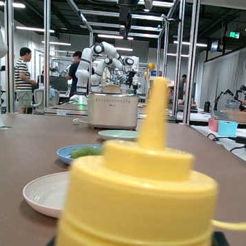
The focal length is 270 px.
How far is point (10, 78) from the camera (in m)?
1.730
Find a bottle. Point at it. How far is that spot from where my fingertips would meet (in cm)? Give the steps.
Where the fingertips would meet: at (143, 240), depth: about 16.4 cm
Bottle: at (135, 224), depth: about 9.2 cm
Forward = object depth - fingertip depth = 9.2 - 16.4 = -7.2 cm
Right of the fingertips: about 0.2 cm
Down from the fingertips: about -3.2 cm
Distance = sqrt(forward^2 + right^2 + down^2) = sqrt((-7.2)^2 + 0.2^2 + (-3.2)^2) = 7.9 cm
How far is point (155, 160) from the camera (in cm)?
9.7
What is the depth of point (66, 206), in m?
0.104
